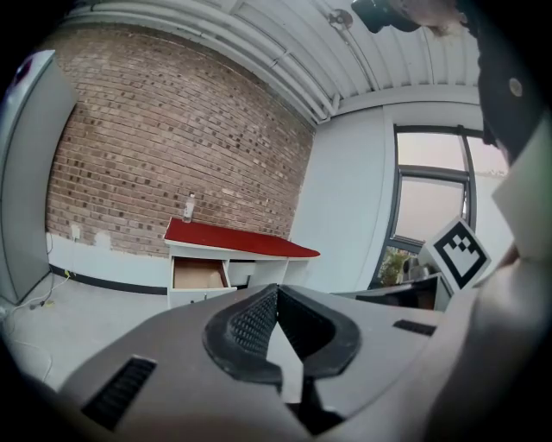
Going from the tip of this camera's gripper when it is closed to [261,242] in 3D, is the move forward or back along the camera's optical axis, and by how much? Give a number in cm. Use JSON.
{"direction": "forward", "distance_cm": 94.7}

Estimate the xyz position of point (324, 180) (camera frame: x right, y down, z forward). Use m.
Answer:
(0.645, -0.515, 1.600)

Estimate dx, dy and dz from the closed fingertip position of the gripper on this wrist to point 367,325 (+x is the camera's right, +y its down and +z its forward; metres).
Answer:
(0.032, -0.008, -0.070)

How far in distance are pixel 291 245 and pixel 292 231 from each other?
0.550m

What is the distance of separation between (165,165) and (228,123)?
703 millimetres

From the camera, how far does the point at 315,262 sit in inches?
58.12

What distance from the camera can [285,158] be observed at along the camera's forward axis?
1.572 meters

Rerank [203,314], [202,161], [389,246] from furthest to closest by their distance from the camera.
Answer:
[389,246], [202,161], [203,314]

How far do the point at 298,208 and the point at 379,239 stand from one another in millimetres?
1088

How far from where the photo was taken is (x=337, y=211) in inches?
55.17

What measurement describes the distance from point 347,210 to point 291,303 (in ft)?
4.809

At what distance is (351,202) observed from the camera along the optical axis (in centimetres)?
129.9

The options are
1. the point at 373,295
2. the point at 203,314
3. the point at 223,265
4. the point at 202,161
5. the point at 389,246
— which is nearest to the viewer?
the point at 203,314

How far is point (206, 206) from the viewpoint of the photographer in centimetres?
110.3

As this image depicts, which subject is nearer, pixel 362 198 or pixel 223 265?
pixel 223 265

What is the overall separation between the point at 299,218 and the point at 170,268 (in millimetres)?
1552

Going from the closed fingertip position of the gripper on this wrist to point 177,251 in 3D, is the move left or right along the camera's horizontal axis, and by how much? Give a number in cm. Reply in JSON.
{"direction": "left", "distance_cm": 48.2}

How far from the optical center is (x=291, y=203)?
5.827 feet

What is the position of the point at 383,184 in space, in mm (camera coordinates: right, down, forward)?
(1090, -363, 1069)

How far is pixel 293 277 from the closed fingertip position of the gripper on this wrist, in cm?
132.9

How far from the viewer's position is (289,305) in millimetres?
90

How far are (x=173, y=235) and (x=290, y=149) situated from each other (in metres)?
1.608

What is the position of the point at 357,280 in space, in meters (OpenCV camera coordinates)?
(0.809, 0.599, 1.092)

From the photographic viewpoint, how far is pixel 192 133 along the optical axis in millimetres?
889

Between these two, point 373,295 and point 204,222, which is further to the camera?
point 204,222

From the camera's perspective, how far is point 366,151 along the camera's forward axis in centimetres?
122.3

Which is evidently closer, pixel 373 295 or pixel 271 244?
pixel 373 295
